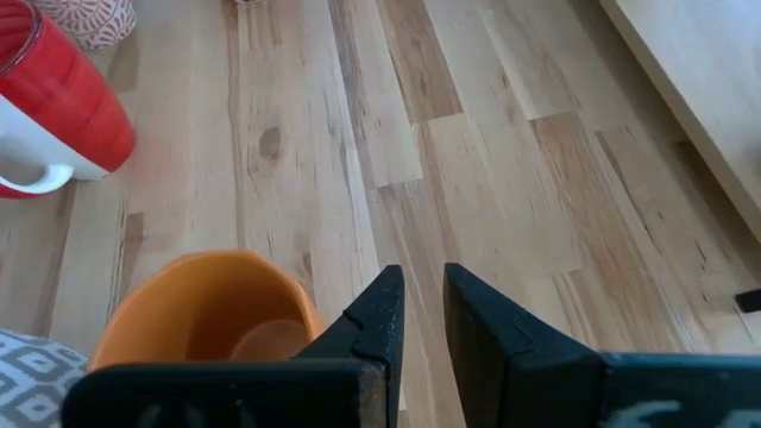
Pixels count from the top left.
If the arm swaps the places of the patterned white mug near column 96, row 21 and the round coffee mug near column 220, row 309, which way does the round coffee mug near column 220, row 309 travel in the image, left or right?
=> Left.
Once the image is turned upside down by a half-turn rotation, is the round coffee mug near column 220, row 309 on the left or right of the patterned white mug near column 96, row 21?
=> Left.
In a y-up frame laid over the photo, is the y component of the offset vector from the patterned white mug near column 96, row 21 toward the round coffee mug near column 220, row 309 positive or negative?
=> Negative.
